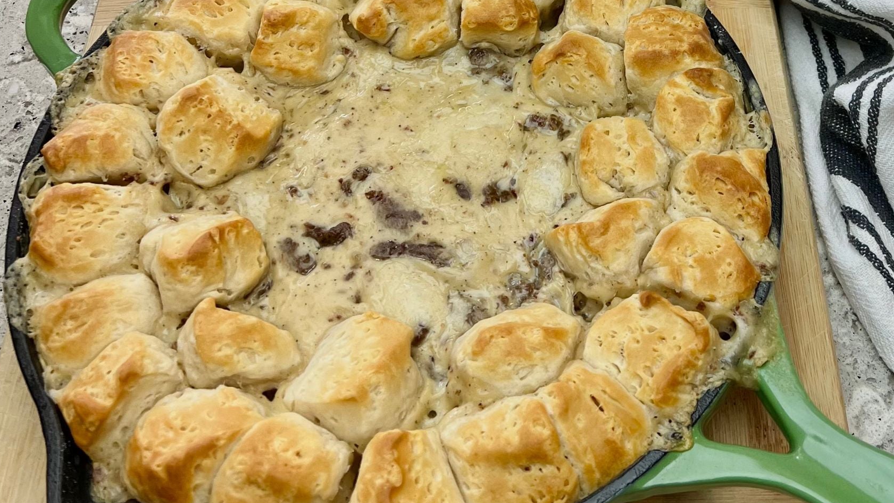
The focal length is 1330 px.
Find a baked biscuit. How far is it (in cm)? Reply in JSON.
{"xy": [116, 400], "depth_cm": 42.4}
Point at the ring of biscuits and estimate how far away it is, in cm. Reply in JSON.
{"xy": [392, 233], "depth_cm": 48.5}
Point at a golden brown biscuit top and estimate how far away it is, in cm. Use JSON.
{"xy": [276, 483], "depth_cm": 40.8}
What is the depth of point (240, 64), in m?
0.517
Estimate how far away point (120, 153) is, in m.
0.473
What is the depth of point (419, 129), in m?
0.510
